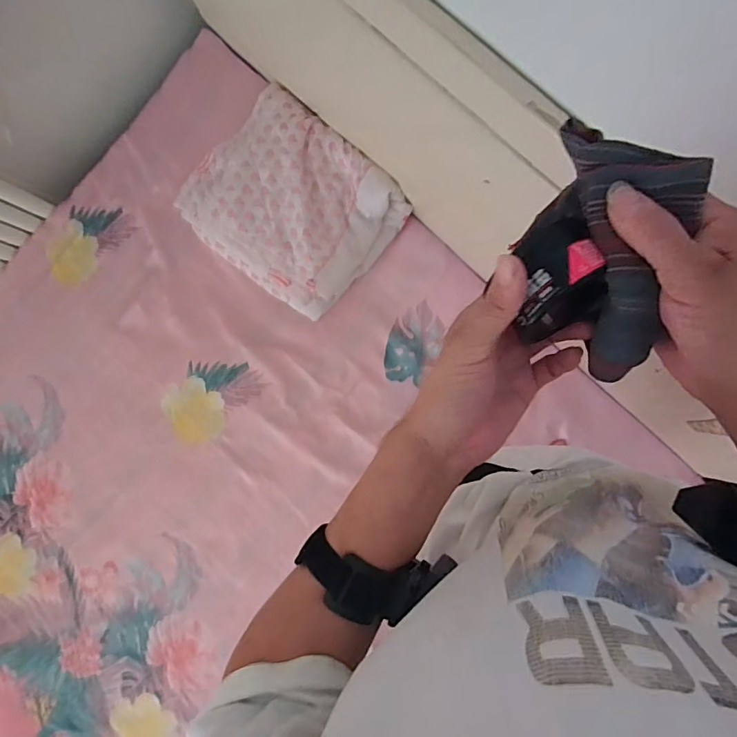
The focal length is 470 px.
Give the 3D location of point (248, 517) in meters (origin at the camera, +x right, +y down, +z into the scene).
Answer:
(-0.334, 0.414, 1.321)

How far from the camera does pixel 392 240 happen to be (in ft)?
4.27

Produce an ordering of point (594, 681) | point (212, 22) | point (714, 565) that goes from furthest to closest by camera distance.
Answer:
point (212, 22), point (714, 565), point (594, 681)

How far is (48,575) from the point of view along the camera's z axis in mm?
1371

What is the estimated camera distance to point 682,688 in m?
0.17

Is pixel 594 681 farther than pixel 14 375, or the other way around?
pixel 14 375

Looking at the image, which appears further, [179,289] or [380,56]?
[179,289]

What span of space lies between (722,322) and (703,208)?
61 mm

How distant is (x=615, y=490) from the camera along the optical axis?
32.2cm

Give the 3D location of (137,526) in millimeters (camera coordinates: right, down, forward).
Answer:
(-655, 448, 1346)

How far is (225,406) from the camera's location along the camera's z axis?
1.33 m

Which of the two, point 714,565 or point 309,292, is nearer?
point 714,565

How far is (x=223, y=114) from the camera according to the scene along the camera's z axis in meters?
1.44

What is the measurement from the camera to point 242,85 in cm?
140.0

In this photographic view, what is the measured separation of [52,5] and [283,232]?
71.4cm

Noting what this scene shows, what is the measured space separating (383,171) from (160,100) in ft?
2.49

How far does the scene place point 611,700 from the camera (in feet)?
0.55

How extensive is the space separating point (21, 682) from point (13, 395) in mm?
827

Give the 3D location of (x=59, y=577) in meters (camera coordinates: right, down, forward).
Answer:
(-0.895, 0.603, 1.370)

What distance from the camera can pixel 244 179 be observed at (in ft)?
4.01

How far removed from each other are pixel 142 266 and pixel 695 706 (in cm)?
149.6

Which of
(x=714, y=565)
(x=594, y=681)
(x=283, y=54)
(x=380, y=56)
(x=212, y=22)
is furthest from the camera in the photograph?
(x=212, y=22)

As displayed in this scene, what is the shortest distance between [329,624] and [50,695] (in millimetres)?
1578
